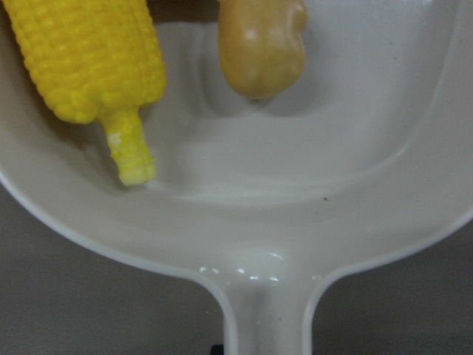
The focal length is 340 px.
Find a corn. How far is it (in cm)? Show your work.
Location: (82, 59)
Edge pixels: (44, 101), (163, 61)
Size in the image = √((163 - 44)² + (101 - 61)²) = 126 px
Real size ≈ 5.2 cm
Depth = focal length × real size / size in the image = 340 × 5.2 / 126 = 14.0 cm
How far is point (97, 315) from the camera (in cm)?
18.8
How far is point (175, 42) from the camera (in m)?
0.166
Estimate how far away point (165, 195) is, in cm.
17.7
